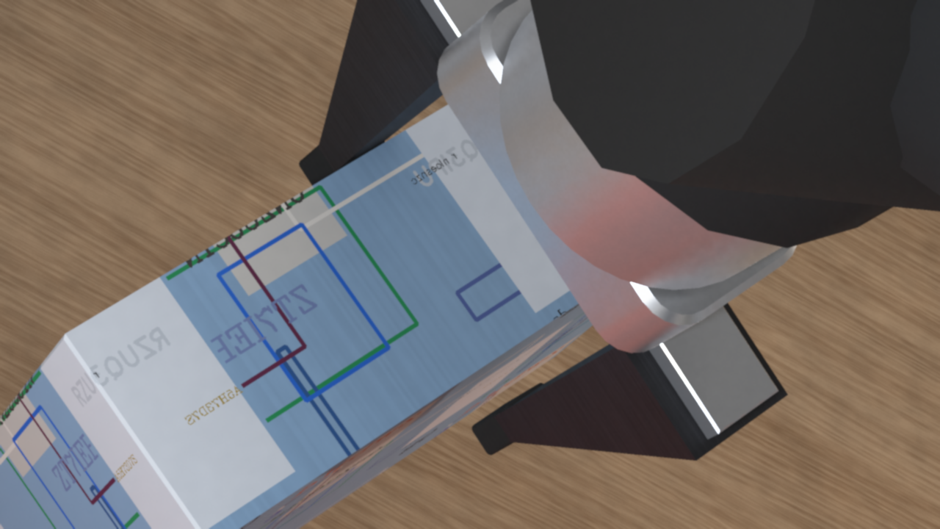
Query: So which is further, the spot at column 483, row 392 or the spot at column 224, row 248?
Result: spot at column 483, row 392
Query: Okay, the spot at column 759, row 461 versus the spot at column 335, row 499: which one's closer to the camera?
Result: spot at column 335, row 499
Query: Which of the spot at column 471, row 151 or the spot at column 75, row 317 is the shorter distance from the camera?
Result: spot at column 471, row 151
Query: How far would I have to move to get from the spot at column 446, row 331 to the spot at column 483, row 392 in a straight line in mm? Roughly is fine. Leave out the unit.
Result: 110
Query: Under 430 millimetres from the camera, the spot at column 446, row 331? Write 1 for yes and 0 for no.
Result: 0
